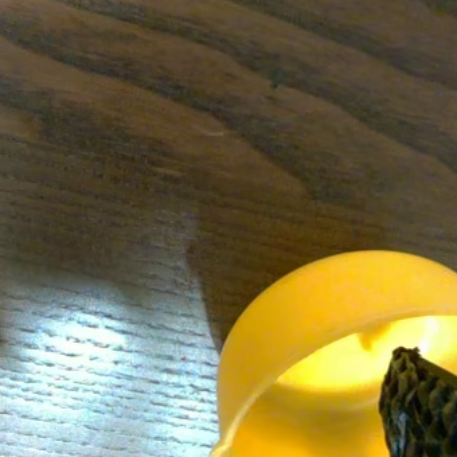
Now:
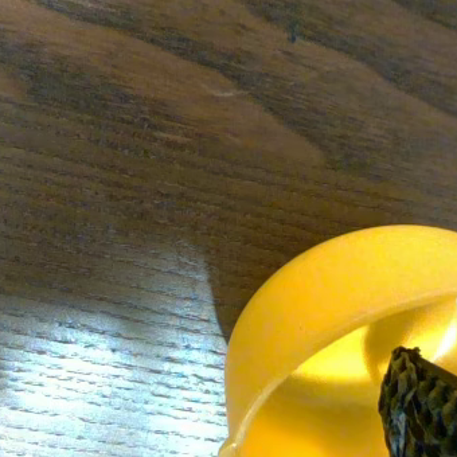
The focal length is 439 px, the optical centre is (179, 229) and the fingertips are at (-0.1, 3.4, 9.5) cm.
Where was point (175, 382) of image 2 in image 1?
[172, 392]
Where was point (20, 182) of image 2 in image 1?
[33, 211]
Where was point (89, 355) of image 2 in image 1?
[94, 367]
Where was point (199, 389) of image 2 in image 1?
[195, 398]
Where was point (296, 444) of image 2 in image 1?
[282, 449]
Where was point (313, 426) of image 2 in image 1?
[297, 433]
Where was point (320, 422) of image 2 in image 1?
[303, 429]
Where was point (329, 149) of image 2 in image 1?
[310, 182]
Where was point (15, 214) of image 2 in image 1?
[27, 240]
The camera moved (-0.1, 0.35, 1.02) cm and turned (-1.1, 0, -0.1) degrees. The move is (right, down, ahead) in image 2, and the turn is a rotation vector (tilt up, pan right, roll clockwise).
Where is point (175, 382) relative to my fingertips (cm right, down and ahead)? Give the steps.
In image 1: (172, 392)
Lens distortion: small
Corrected for the turn = (172, 392) rotated by (1.1, 0, 0.1) degrees = (172, 382)
Parallax in x = 172 - 175 = -3 px, too small to triangulate
Estimated depth ~ 10.5 cm
Right of the camera = (x - centre x) * depth / focal length = (175 - 179) * 10.5 / 439 = -0.1 cm
Down from the camera = (y - centre y) * depth / focal length = (382 - 229) * 10.5 / 439 = 3.7 cm
From the fingertips = (right, down, depth) - fingertips = (-0.1, 3.7, 10.5) - (-0.1, 3.4, 9.5) = (0.0, 0.3, 1.0) cm
Would the fingertips close on that exact spot? maybe
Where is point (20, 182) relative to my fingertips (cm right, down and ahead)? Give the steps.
In image 1: (33, 211)
Lens distortion: small
Corrected for the turn = (33, 211) rotated by (1.1, 0, 0.1) degrees = (33, 202)
Parallax in y = 202 - 182 = 20 px
Pixels from centre = 202 - 229 = -27 px
Depth = (focal length * move down - pixels from centre * move ahead) / parallax = (439 * 0.35 - (-27) * 1.02) / 20 = (153.65 - (-27.54)) / 20 = 181.19 / 20 = 9.1 cm
Right of the camera = (x - centre x) * depth / focal length = (20 - 179) * 9.1 / 439 = -3.3 cm
Down from the camera = (y - centre y) * depth / focal length = (182 - 229) * 9.1 / 439 = -1.0 cm
From the fingertips = (right, down, depth) - fingertips = (-3.3, -1.0, 9.1) - (-0.1, 3.4, 9.5) = (-3.2, -4.4, -0.4) cm
Would the fingertips close on that exact spot? no
